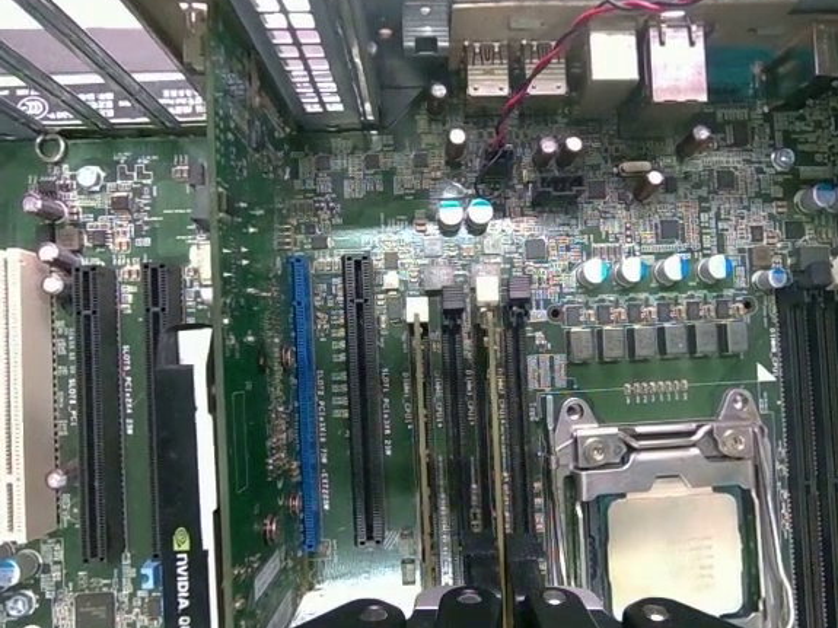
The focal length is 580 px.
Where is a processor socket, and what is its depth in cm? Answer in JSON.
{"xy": [674, 539], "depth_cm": 18.3}
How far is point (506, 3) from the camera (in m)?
0.156
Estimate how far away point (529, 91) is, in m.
0.177
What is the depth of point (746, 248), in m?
0.195
